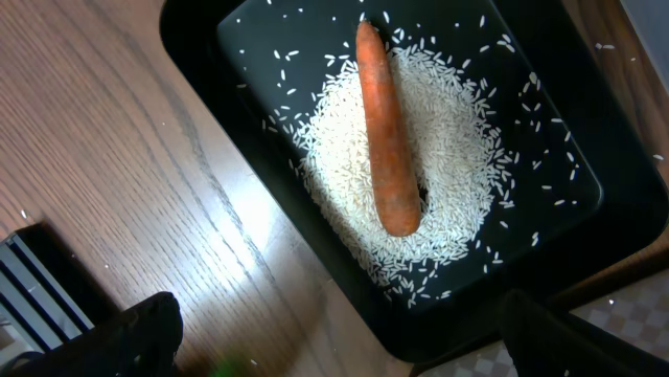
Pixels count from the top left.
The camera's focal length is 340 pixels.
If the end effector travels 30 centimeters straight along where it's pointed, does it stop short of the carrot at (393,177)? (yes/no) no
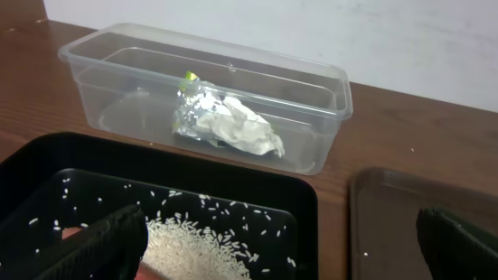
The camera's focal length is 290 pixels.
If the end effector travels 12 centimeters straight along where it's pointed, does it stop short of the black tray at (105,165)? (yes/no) yes
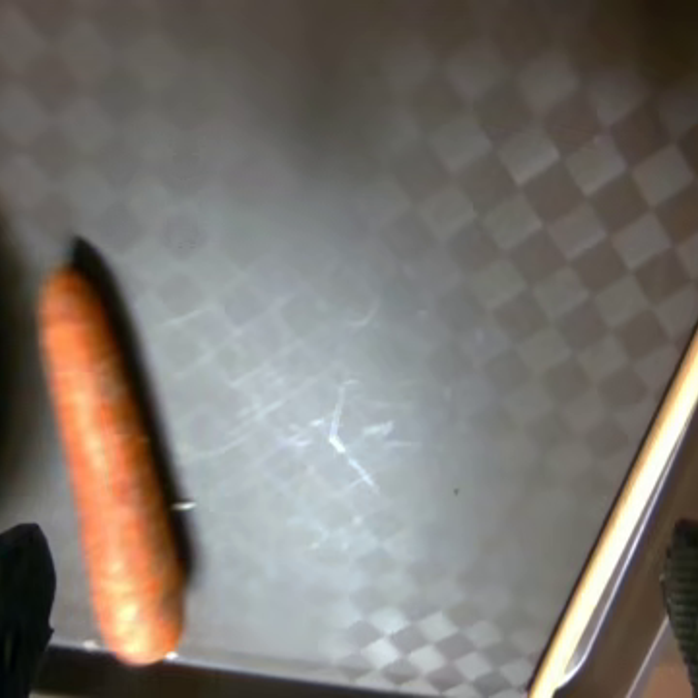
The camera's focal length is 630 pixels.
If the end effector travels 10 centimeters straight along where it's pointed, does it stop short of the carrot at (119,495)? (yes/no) no
